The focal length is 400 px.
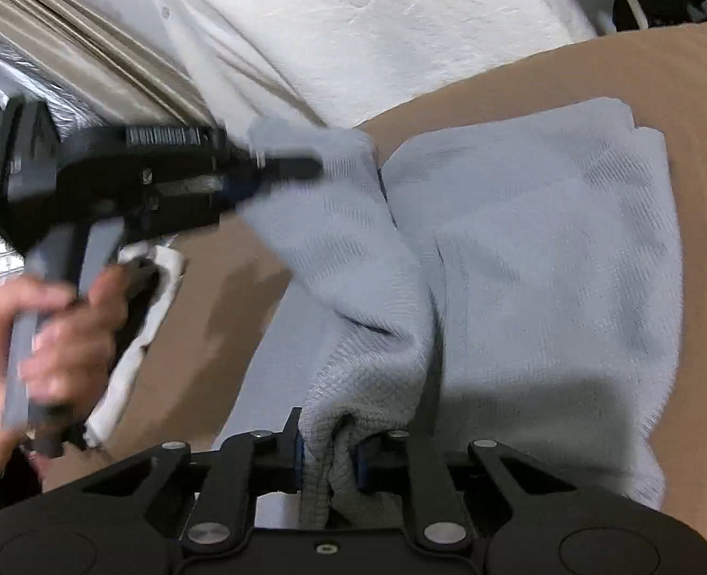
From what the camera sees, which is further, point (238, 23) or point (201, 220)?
point (238, 23)

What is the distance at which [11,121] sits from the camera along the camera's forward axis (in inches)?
7.05

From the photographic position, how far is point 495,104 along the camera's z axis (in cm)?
37.5

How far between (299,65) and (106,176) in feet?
1.965

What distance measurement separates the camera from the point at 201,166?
20.6 centimetres

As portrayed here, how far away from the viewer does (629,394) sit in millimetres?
126

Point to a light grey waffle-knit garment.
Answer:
(547,256)

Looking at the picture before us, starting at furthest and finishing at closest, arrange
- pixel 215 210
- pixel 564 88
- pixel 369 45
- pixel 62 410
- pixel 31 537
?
pixel 369 45, pixel 564 88, pixel 215 210, pixel 62 410, pixel 31 537

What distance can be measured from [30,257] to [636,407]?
0.322m

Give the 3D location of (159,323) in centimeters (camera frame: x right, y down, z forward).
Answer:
(-33.8, 5.7, 65.6)

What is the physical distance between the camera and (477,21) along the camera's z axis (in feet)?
1.728

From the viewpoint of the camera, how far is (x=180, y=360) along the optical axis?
514mm

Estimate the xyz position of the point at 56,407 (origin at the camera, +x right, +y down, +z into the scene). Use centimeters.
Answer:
(-16.1, 6.1, 17.2)

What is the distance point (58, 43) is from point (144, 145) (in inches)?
61.91

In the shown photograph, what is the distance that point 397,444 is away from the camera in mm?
99

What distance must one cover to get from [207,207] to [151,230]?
38mm

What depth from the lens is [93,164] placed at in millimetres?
173

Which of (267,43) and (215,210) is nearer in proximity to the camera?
(215,210)
